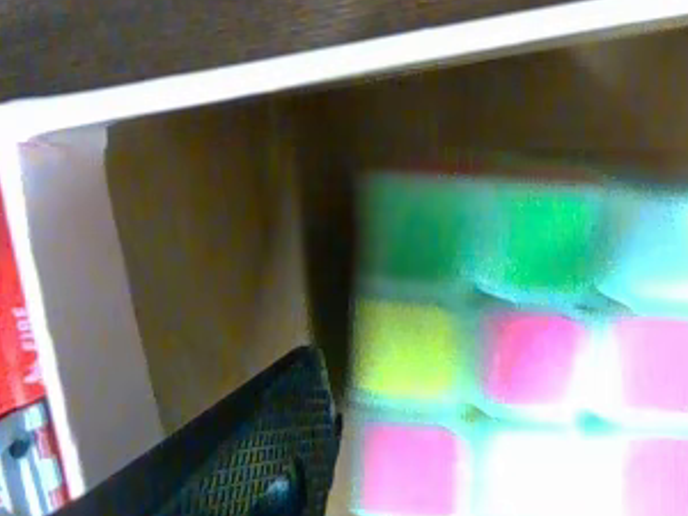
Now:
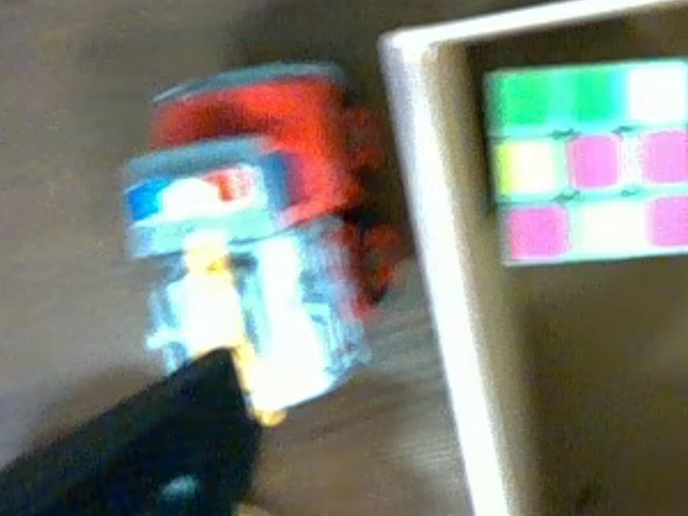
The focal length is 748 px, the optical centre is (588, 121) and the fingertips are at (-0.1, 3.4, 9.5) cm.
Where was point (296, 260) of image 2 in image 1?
out of view
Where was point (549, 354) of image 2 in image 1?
out of view
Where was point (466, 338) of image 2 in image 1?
out of view
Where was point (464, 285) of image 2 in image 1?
out of view
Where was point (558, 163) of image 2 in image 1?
[465, 350]
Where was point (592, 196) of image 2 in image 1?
[524, 418]
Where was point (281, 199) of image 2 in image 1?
out of view
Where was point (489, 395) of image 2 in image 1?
out of view
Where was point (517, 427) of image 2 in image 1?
out of view
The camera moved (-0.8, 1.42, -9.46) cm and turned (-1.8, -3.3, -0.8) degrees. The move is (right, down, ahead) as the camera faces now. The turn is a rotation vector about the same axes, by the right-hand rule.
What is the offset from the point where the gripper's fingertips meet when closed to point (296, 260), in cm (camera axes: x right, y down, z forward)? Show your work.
In image 1: out of view, so can't triangulate
Estimated depth: about 21.5 cm
Right of the camera = (x - centre x) * depth / focal length = (296 - 588) * 21.5 / 748 = -8.4 cm
Down from the camera = (y - centre y) * depth / focal length = (260 - 121) * 21.5 / 748 = 4.0 cm
Offset = (right, down, depth) - fingertips = (-8.4, 4.0, 21.5) - (-0.1, 3.4, 9.5) = (-8.3, 0.6, 12.0) cm
Would the fingertips close on that exact spot? no
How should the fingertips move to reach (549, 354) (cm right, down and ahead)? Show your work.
In image 1: out of view, so can't triangulate
Estimated depth: about 27.5 cm
Right of the camera = (x - centre x) * depth / focal length = (549 - 588) * 27.5 / 748 = -1.4 cm
Down from the camera = (y - centre y) * depth / focal length = (354 - 121) * 27.5 / 748 = 8.6 cm
Offset = (right, down, depth) - fingertips = (-1.4, 8.6, 27.5) - (-0.1, 3.4, 9.5) = (-1.3, 5.2, 18.0) cm
Would the fingertips close on that exact spot? no
